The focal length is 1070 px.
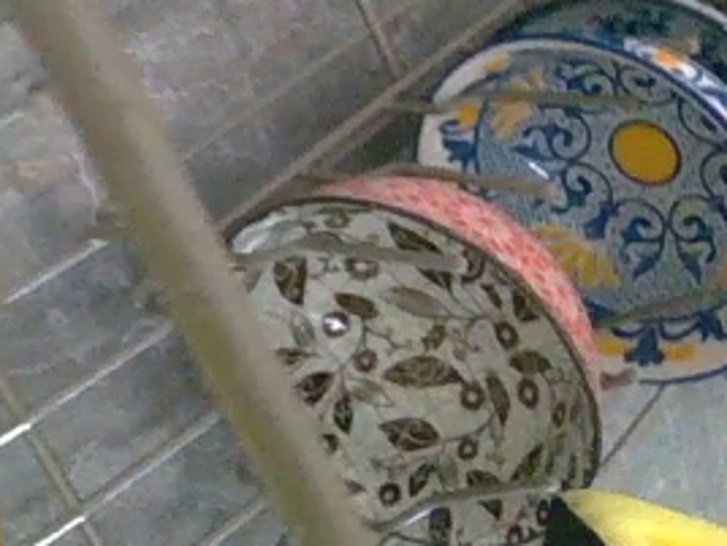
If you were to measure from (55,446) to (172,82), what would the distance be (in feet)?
0.391

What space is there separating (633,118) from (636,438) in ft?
0.668

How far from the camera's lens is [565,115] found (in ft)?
1.202

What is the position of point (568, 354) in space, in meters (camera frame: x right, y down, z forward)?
(0.050, 0.019, 0.275)

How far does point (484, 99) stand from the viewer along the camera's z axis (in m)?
0.340

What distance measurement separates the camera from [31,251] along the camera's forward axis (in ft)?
1.011

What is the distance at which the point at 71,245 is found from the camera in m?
0.317

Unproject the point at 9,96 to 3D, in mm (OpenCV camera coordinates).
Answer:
(-104, -52, 302)

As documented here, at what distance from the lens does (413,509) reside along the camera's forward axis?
0.328 meters

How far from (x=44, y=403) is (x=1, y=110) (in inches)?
3.43

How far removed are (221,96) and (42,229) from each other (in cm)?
8.0

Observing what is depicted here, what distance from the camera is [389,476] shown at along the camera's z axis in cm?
34.2

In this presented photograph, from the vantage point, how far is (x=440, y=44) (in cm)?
42.5

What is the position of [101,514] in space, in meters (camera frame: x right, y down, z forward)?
(-0.079, 0.073, 0.325)

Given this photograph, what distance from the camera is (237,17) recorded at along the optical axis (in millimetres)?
358

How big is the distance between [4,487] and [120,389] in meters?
0.045

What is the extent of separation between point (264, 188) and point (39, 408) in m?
0.107

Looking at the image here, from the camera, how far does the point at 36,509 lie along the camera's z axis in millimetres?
311
